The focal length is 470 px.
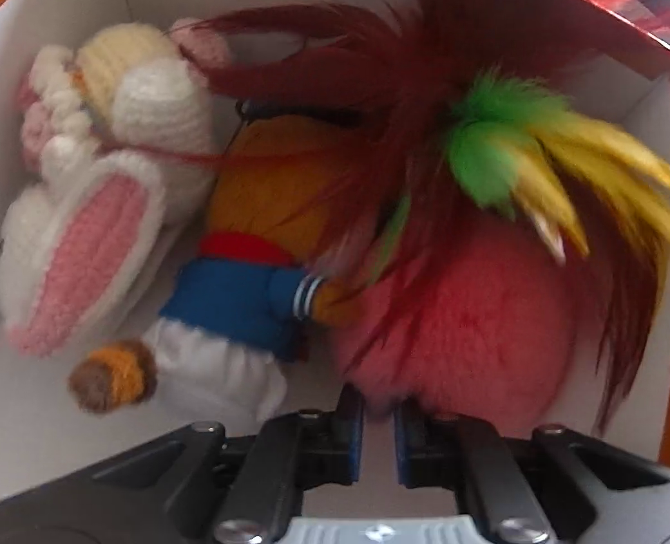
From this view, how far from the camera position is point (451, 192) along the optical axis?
131 millimetres

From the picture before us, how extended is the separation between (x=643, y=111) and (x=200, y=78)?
14.5cm

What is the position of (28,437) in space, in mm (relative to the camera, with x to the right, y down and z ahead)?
(-123, 64, 155)

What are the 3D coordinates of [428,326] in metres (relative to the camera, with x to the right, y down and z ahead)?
(0.026, 0.015, 0.131)

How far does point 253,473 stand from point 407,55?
12.1cm

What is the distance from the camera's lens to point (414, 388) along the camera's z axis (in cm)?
12.9

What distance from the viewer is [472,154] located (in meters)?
0.120

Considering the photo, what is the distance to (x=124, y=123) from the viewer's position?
0.133m

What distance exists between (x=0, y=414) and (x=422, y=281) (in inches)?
6.82

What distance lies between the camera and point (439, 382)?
128 millimetres

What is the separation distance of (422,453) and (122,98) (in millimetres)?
129

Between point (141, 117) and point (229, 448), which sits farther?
point (141, 117)

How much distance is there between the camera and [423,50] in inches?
5.32

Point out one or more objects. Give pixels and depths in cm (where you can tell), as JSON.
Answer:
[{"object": "crocheted bunny", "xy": [93, 205]}, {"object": "pink fluffy feather toy", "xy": [473, 309], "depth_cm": 13.0}]

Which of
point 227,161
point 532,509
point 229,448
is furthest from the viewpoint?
point 227,161

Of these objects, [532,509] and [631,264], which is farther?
[631,264]

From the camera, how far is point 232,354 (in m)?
0.140

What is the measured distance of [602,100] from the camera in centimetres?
13.9
